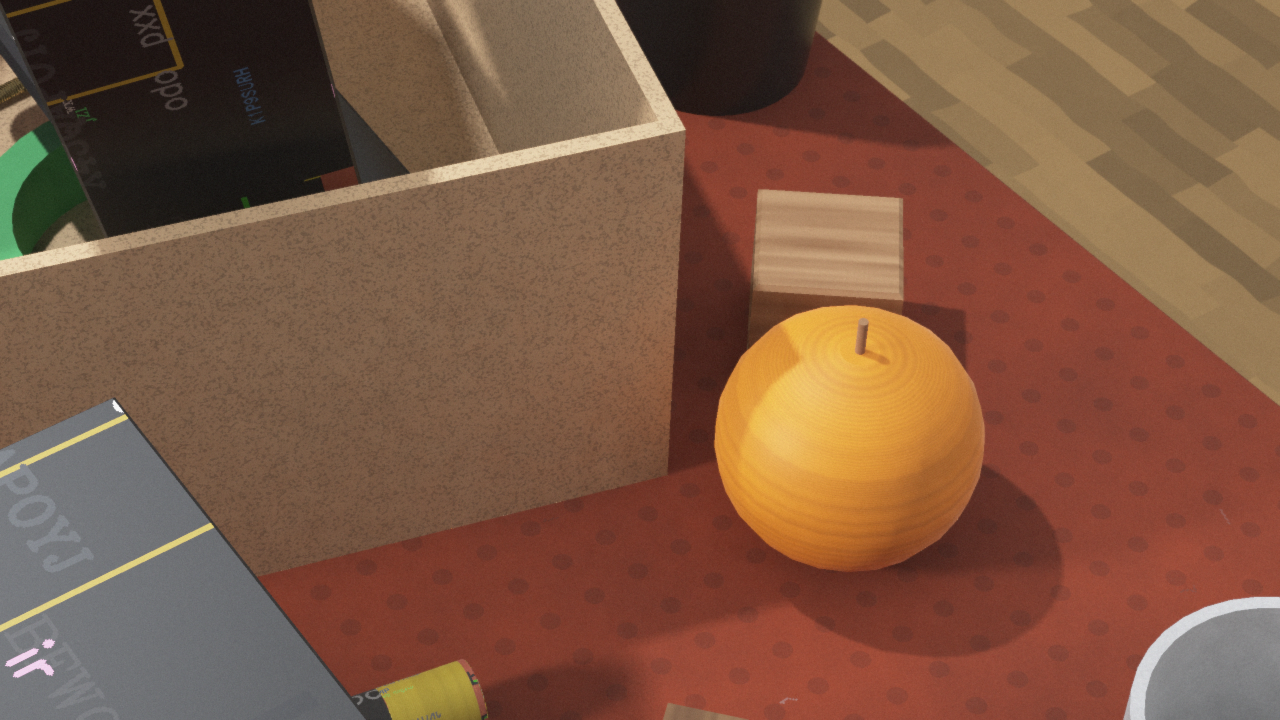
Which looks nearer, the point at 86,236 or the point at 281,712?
the point at 281,712

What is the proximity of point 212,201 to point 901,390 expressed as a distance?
17.0cm

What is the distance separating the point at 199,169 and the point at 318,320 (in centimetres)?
4.9

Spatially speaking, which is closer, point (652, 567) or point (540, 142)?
point (652, 567)

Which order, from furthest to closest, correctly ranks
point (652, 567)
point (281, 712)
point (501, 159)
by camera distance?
point (652, 567)
point (501, 159)
point (281, 712)

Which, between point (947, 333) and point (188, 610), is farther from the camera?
point (947, 333)

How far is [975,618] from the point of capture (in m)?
0.68

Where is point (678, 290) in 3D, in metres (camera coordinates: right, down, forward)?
(0.011, -0.019, 0.762)

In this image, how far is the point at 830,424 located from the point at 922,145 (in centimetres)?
18.0

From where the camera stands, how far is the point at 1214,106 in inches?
79.63

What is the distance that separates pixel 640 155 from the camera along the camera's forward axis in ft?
2.06

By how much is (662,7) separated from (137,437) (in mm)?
333

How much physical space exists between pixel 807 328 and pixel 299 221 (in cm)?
13.5

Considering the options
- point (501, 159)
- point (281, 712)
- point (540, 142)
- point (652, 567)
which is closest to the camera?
point (281, 712)

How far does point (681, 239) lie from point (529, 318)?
5.15 inches

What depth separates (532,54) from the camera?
73.0cm

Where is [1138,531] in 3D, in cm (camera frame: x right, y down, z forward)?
(12.9, 4.4, 70.5)

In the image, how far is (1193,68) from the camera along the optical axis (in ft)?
6.74

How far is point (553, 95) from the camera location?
719 mm

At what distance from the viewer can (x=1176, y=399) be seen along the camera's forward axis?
738 mm

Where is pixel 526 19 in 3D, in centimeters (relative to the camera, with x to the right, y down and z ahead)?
(-3.0, -9.1, 72.8)

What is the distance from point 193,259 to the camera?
60.4 centimetres

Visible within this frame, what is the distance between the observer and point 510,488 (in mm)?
696
